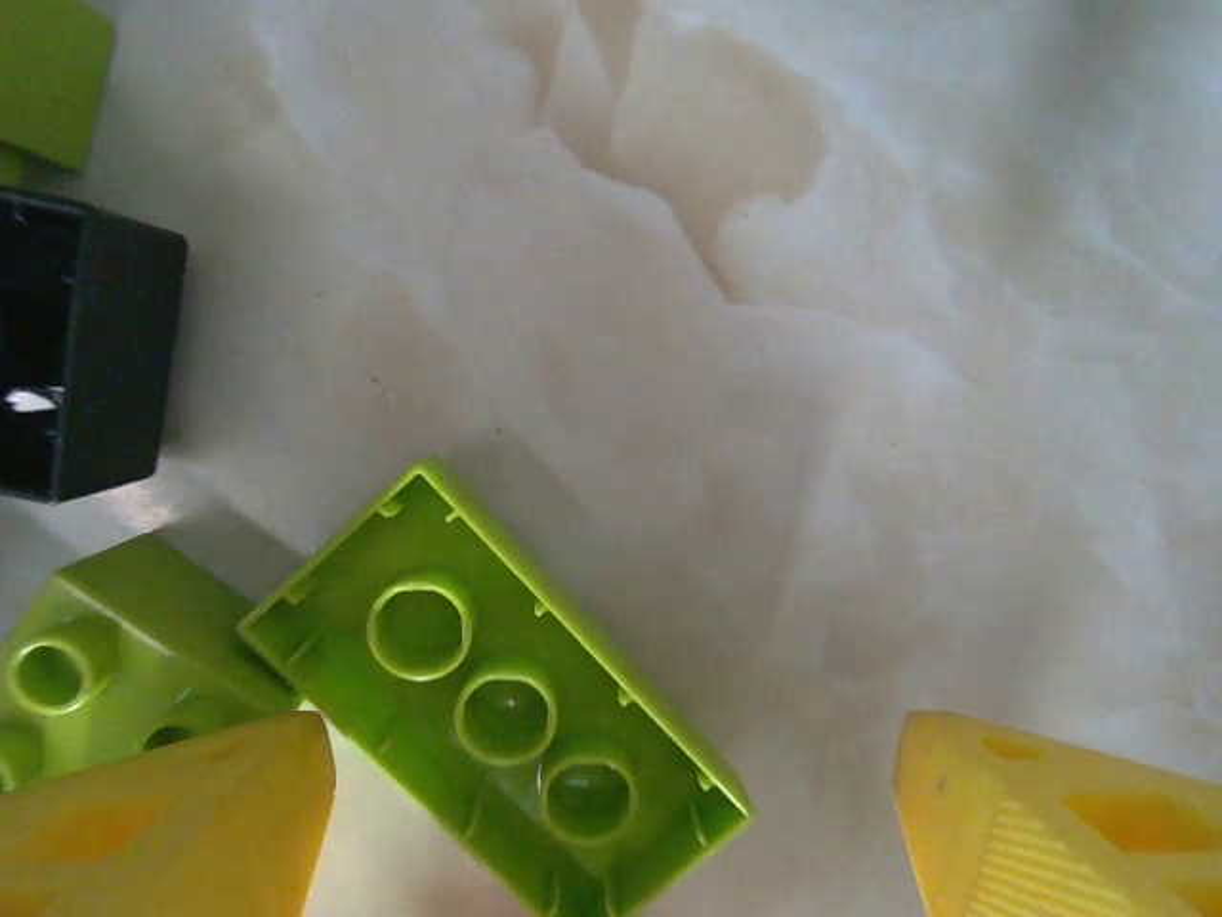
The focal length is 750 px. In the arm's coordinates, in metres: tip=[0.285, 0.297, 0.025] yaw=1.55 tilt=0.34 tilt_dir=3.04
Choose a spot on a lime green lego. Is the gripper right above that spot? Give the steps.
Lime green lego: pixel (422, 631)
Going straight down, the gripper lands at: (614, 730)
Offset right in the picture ≈ -0.024 m
Offset up in the picture ≈ 0.014 m
Picture right, in the arm's axes = (cos(yaw), sin(yaw)) = (cos(1.55), sin(1.55)) = (0.021, 1.000)
Picture up, in the arm's axes = (-sin(yaw), cos(yaw)) = (-1.000, 0.021)
Move = offset right × picture right + offset up × picture up = -0.024 × (0.021, 1.000) + 0.014 × (-1.000, 0.021) = (-0.015, -0.024) m
Goal = tip + move = (0.285, 0.297) + (-0.015, -0.024) = (0.270, 0.273) m
Length of the move = √((-0.015)² + (-0.024)²) = 0.028 m
Lined up (within 0.02 m)? 0.028 ≥ 0.02, so no
